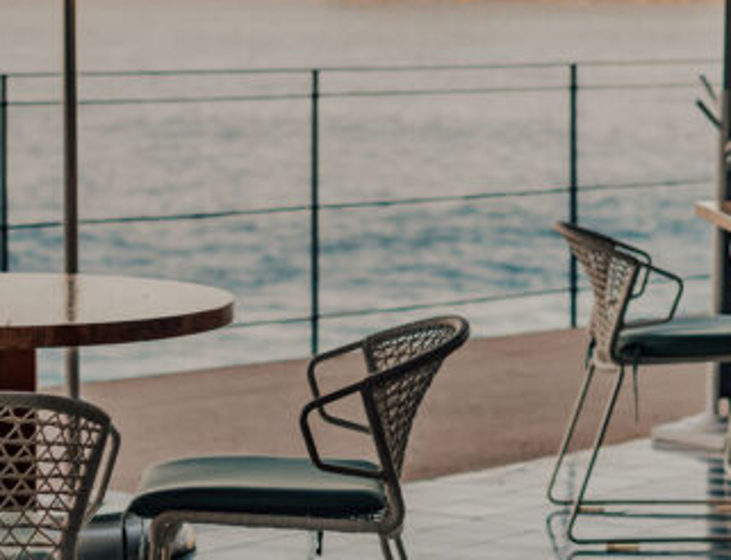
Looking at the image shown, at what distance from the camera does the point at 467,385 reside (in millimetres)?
7662

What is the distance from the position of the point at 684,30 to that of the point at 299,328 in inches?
696

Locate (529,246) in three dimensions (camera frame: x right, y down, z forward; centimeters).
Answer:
(168, -34, 2175)

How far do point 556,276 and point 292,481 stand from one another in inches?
651

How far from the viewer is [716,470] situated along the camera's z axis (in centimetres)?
621

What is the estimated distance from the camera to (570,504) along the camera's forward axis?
5.74m

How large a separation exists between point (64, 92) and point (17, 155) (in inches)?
936

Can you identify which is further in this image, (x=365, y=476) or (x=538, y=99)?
(x=538, y=99)

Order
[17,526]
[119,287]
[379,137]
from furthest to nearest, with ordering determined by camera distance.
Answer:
[379,137] → [119,287] → [17,526]

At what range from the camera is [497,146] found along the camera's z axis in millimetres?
29869

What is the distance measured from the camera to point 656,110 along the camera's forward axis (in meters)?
31.0

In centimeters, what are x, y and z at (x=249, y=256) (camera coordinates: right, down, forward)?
(-120, -25, 2211)

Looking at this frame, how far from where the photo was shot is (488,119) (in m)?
30.9

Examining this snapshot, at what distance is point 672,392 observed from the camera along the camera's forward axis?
7634mm

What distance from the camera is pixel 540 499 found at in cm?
580

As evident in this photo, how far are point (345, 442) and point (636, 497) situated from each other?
1.36m

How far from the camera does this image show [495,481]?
605 centimetres

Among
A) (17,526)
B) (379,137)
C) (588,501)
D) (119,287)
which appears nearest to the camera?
(17,526)

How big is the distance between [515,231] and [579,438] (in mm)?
16059

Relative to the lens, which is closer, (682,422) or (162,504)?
(162,504)

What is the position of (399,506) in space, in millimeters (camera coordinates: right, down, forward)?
(59, 385, 3644)

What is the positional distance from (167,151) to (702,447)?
76.3ft

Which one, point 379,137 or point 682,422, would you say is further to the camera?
point 379,137
